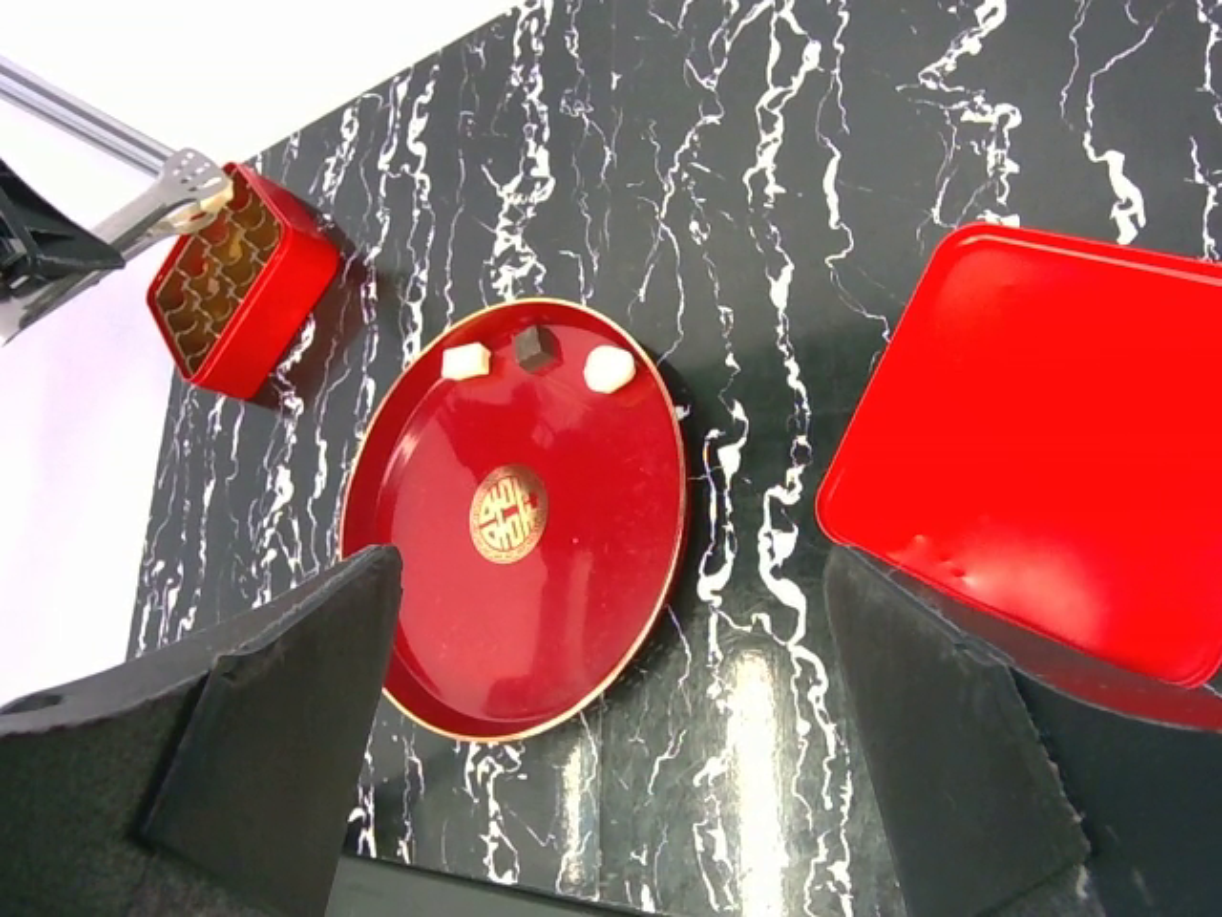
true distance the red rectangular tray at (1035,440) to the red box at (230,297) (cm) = 72.4
